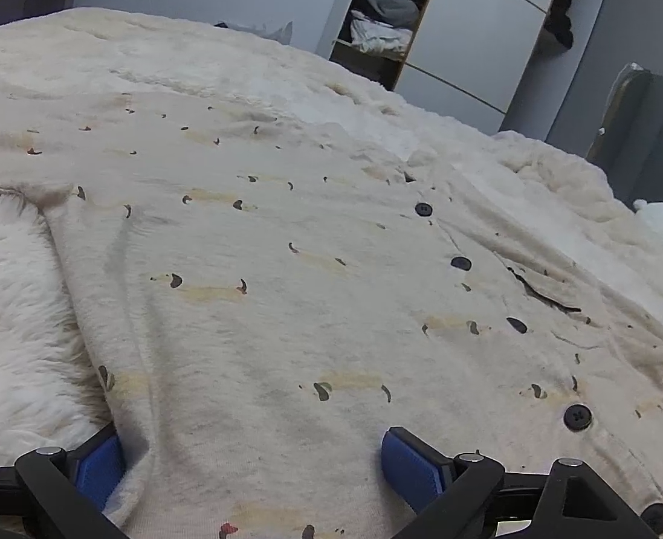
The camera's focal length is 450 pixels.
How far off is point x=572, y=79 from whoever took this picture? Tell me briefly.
Estimated at 2.171 m.
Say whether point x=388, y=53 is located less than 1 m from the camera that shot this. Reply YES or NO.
NO.
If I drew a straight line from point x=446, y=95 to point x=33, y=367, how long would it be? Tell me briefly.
roughly 2.400 m
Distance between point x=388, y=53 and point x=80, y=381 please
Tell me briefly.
Straight line: 2.374 m.
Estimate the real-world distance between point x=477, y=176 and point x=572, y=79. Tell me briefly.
Just about 1.887 m.
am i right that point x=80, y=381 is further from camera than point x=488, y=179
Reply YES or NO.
NO.
